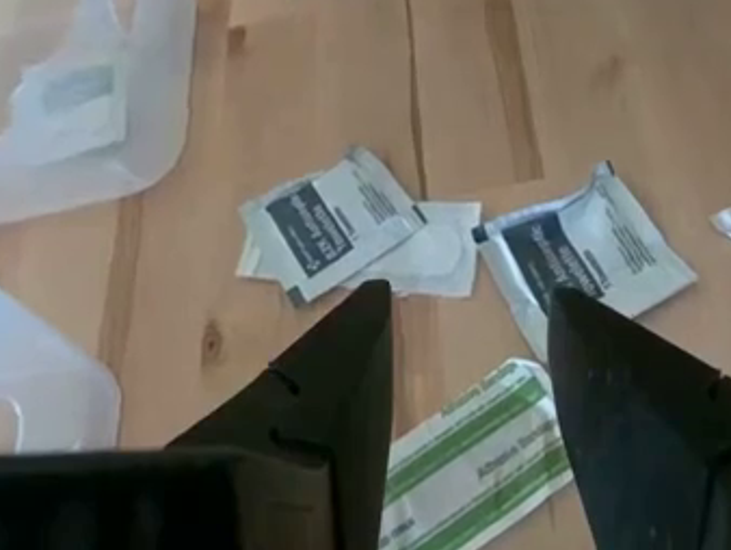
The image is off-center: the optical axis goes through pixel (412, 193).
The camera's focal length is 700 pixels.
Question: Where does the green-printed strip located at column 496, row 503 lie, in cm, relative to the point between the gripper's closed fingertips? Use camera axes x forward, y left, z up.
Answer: (9.6, -1.5, -7.2)

